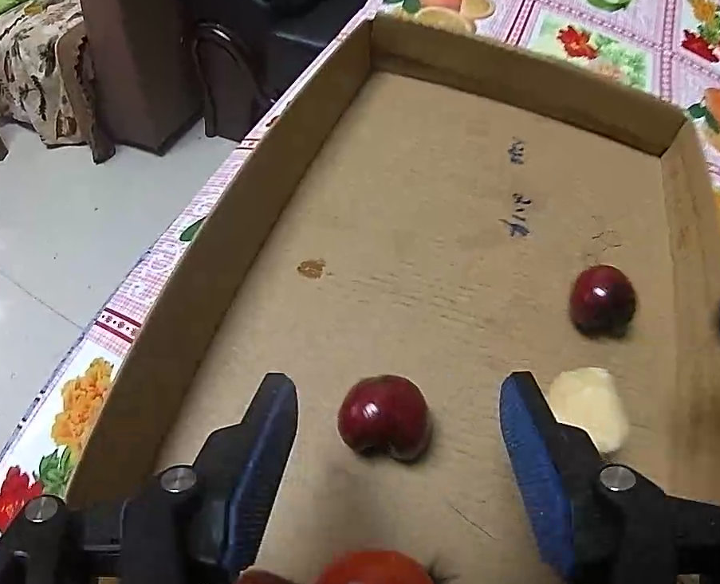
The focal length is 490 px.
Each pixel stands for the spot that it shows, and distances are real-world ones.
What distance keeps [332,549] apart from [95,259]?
4.115 feet

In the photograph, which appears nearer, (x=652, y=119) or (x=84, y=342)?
(x=84, y=342)

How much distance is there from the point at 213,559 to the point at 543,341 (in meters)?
0.16

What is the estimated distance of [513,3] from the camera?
0.33 m

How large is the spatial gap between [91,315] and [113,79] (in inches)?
25.05

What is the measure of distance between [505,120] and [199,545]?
0.26 metres

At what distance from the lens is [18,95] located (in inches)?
50.64

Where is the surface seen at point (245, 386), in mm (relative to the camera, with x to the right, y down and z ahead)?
(-43, 36, 179)

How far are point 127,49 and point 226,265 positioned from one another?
3.820 feet

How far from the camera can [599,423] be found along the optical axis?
146 millimetres

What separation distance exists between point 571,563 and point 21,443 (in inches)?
7.89

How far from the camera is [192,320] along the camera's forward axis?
174 millimetres

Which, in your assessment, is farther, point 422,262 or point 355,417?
point 422,262

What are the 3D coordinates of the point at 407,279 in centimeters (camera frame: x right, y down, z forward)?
(2.0, -0.5, 20.5)

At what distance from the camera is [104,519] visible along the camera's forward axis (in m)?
0.07

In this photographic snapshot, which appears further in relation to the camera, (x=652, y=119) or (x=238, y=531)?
(x=652, y=119)

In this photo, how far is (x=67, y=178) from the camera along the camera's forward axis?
4.364 ft

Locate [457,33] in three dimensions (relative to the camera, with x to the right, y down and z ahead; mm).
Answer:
(54, -148, 250)

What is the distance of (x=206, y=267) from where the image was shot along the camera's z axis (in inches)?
6.99

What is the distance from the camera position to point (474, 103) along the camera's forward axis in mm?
272

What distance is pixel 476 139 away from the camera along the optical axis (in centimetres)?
25.4

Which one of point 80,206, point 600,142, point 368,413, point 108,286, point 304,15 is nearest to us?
point 368,413

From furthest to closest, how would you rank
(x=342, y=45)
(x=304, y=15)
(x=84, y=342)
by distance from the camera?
(x=304, y=15) > (x=342, y=45) > (x=84, y=342)
